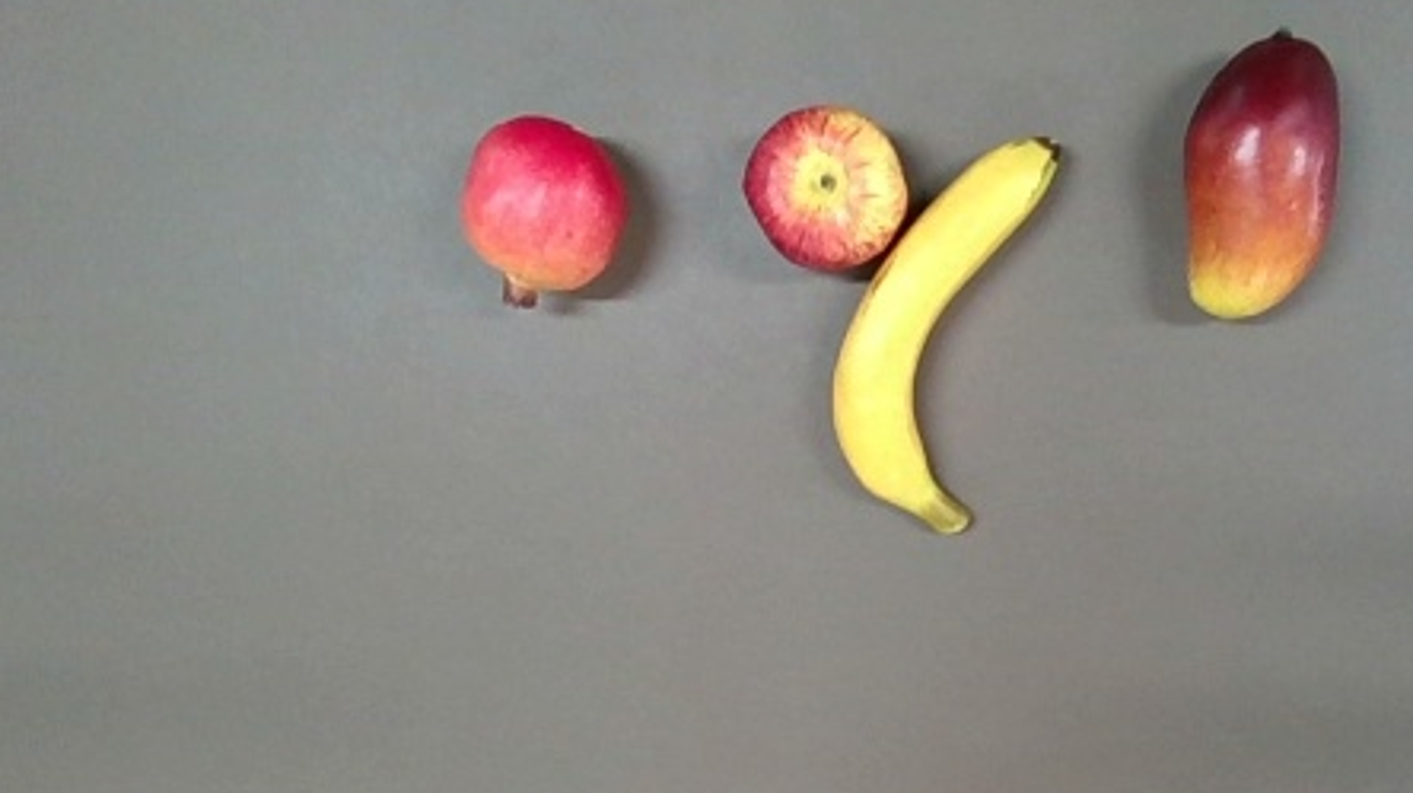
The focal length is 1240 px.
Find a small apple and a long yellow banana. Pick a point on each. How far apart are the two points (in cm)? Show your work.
Small apple: pixel (829, 189), depth ~ 54.8 cm
Long yellow banana: pixel (969, 221), depth ~ 56.8 cm
Difference across the image ~ 6.4 cm
Depth difference = 56.8 - 54.8 = 2.0 cm
Distance = sqrt(difference across the image**2 + depth difference**2) = sqrt(6.4**2 + 2.0**2) = 6.7 cm
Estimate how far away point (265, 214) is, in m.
0.642
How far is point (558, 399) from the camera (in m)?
0.644
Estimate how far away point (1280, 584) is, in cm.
62.1
